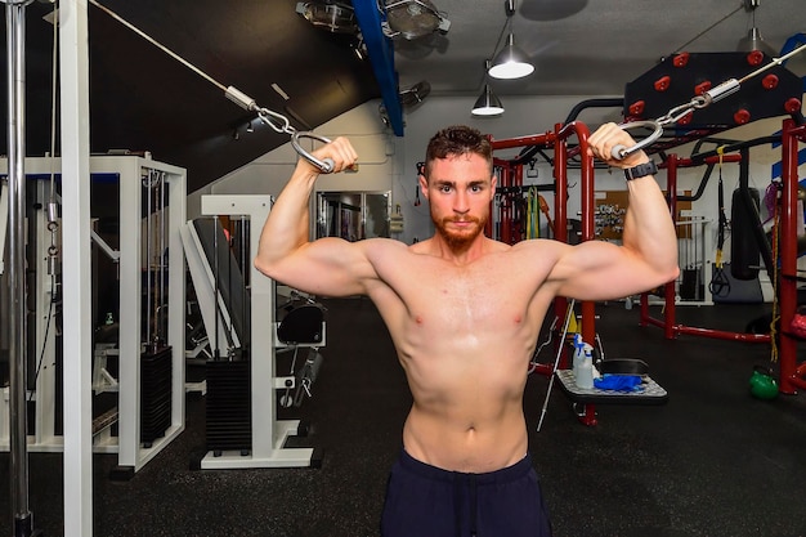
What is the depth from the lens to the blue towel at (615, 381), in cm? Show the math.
Opposite edges: (593, 382), (642, 383)
Actual size across the line of sight ≈ 21.6 cm
Size in pixels = sqrt((642 - 593)^2 + (383 - 382)^2) = 49 px
Focal length ≈ 500 px
Depth = focal length * actual size / size in pixels = 500 * 21.6 / 49 = 220.4 cm
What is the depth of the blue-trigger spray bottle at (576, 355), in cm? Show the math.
Opposite edges: (576, 333), (574, 374)
Actual size across the line of sight ≈ 18.7 cm
Size in pixels = sqrt((576 - 574)^2 + (374 - 333)^2) = 41 px
Depth = focal length * actual size / size in pixels = 500 * 18.7 / 41 = 228.0 cm
